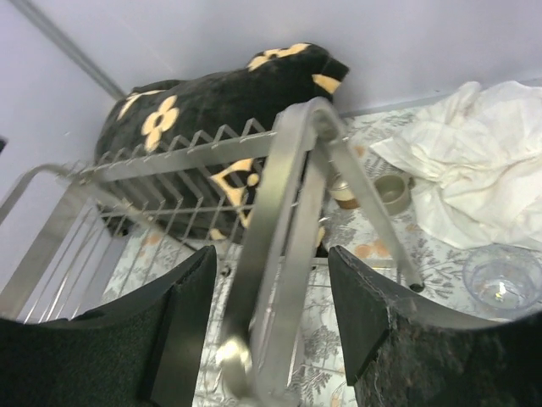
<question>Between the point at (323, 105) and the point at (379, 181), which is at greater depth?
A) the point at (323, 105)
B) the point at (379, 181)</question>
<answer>B</answer>
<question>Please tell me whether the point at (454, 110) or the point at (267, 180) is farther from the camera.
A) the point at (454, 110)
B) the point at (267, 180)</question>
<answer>A</answer>
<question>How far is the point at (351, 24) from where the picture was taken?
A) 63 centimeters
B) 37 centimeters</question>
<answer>A</answer>
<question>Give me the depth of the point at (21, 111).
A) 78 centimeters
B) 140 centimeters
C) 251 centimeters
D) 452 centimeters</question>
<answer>A</answer>
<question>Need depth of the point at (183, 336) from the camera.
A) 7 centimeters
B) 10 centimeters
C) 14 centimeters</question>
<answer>B</answer>
